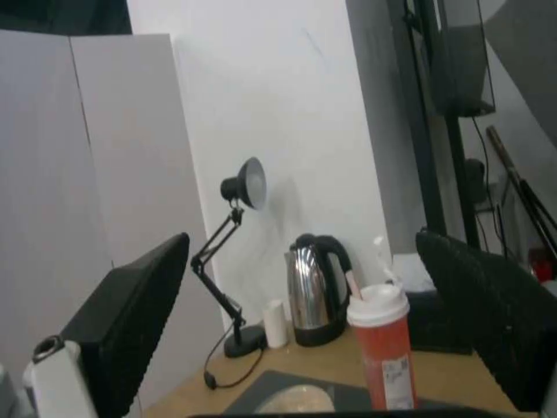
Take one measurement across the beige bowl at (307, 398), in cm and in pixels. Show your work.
Real size: about 11.5 cm
Edge pixels: (267, 399), (330, 398)
Apparent size = sqrt((330 - 267)^2 + (399 - 398)^2) = 63 px
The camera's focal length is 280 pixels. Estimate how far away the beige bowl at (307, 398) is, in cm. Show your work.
Depth = focal length * real size / apparent size = 280 * 11.5 / 63 = 51.1 cm
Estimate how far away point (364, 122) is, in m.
0.785
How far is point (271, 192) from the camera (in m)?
1.050
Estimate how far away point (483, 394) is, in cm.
48.9
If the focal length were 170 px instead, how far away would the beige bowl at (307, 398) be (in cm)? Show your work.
Depth = focal length * real size / apparent size = 170 * 11.5 / 63 = 31.0 cm
